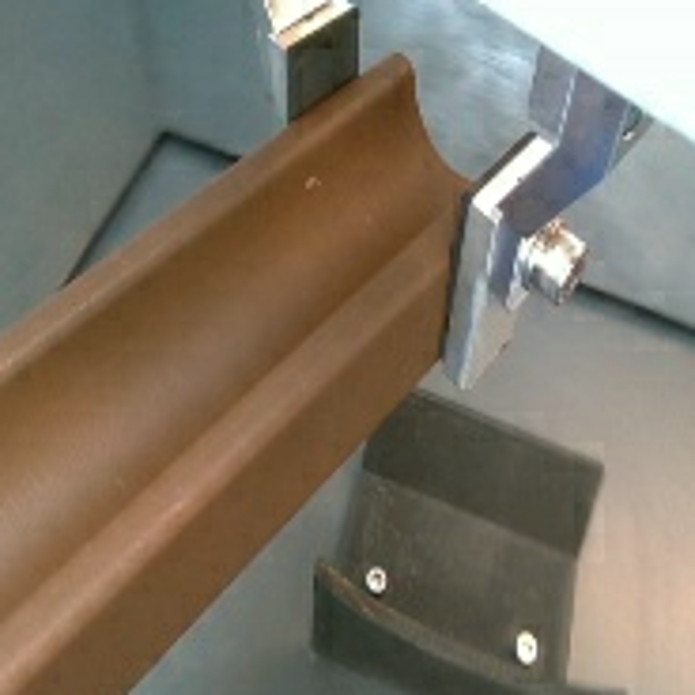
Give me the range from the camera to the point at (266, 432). 10.4 centimetres
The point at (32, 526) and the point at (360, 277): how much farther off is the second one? 3.6 centimetres
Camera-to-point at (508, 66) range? 39.0 centimetres
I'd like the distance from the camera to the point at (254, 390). 10.8 centimetres
